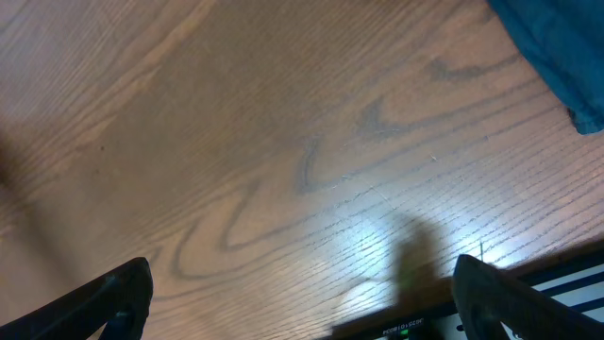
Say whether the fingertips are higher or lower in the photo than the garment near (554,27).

lower

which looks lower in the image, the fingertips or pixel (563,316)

pixel (563,316)

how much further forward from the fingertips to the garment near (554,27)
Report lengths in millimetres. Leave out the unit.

177

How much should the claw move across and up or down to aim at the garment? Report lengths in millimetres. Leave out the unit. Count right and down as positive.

188, -73

